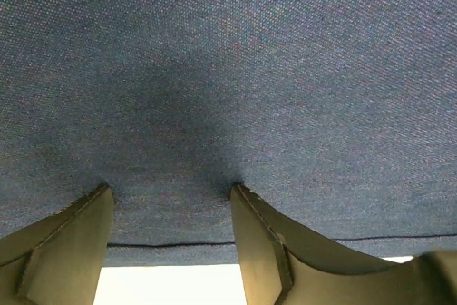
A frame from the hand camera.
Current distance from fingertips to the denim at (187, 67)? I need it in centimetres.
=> The Euclidean distance from the gripper fingertips to the denim at (187, 67) is 6 cm.
